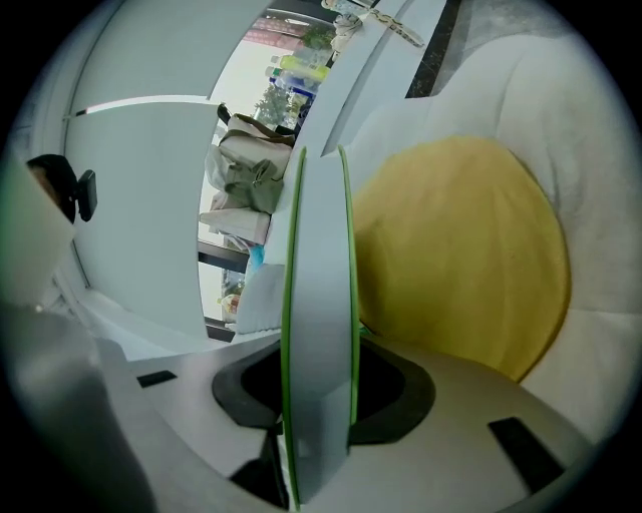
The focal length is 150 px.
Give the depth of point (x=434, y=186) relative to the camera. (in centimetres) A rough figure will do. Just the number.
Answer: 12
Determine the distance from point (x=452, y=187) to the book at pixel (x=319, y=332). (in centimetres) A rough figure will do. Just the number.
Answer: 16
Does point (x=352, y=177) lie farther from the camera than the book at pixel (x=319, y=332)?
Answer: Yes
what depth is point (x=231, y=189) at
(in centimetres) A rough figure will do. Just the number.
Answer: 42
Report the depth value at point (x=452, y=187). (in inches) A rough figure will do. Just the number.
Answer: 4
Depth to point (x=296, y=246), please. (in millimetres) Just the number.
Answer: 84
